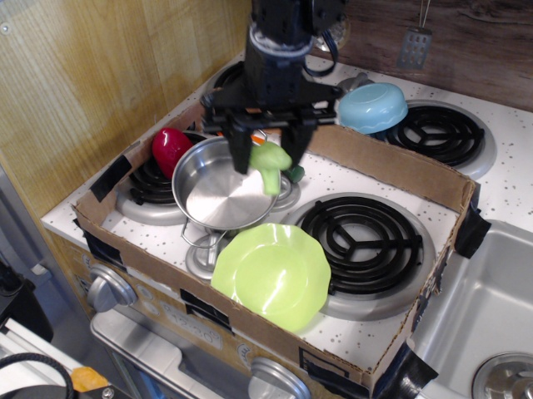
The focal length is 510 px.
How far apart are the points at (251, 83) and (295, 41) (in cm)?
5.7
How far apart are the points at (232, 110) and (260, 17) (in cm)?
7.0
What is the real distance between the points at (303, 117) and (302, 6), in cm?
9.0
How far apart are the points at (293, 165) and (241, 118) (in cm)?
6.5
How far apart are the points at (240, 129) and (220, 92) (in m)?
0.03
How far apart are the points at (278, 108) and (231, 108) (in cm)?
3.5
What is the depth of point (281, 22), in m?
0.30
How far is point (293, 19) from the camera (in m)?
0.30
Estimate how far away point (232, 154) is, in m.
0.37
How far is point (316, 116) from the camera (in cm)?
37.7
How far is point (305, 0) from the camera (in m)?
0.29
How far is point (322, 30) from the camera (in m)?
0.31
